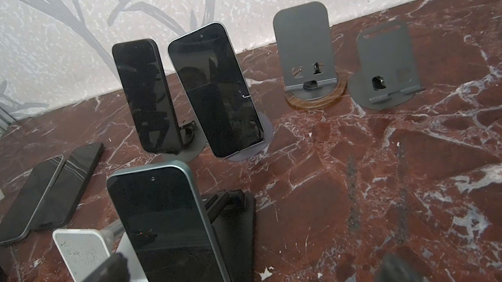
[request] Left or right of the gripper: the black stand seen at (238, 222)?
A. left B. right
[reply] A.
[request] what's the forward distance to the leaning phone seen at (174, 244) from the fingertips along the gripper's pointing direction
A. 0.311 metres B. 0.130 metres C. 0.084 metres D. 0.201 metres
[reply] C.
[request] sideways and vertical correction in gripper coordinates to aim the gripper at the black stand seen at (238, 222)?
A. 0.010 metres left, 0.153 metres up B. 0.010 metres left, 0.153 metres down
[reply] B.
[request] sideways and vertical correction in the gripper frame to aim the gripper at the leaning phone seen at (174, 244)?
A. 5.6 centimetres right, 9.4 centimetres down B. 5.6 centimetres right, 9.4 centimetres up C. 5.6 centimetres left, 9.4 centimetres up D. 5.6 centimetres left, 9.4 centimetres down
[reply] D.
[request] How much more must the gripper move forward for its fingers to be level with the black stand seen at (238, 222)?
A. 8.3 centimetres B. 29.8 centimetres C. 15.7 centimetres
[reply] C.
